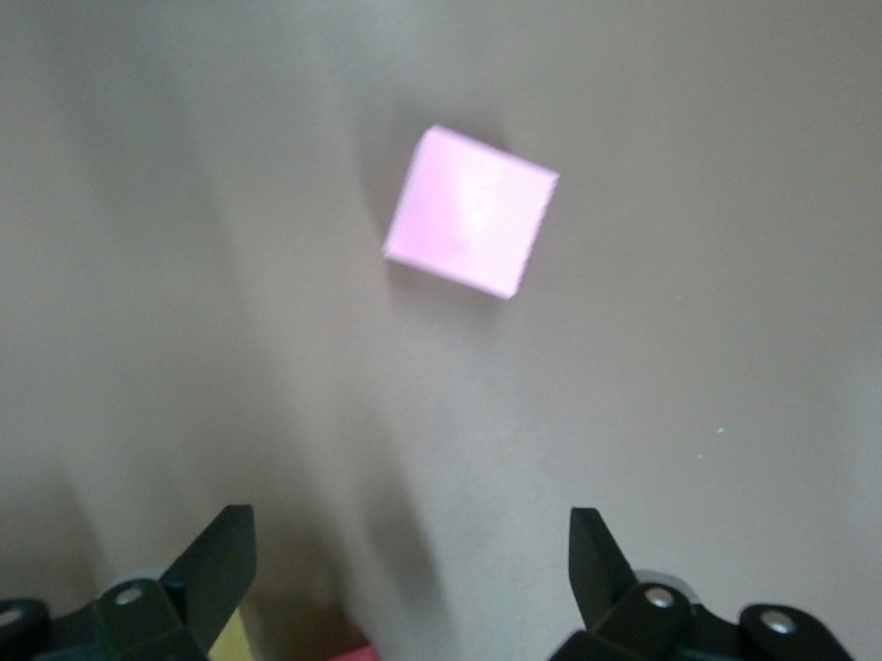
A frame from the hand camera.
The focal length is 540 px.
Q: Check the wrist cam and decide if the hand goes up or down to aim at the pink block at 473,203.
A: up
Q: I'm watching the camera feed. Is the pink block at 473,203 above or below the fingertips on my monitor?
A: above
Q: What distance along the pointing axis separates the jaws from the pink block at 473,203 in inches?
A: approx. 3.6 in
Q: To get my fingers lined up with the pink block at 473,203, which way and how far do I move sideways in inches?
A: 0.9 in right
